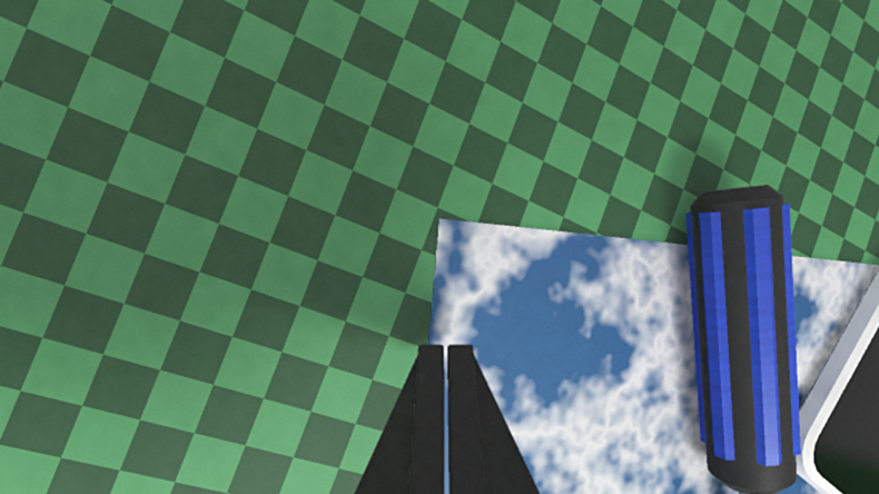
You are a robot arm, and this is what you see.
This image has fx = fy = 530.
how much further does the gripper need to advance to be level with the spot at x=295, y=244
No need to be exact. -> ~1 cm
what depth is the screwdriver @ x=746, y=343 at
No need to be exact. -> ~12 cm
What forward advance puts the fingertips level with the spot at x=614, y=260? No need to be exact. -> ~3 cm
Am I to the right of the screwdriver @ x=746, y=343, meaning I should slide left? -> nope
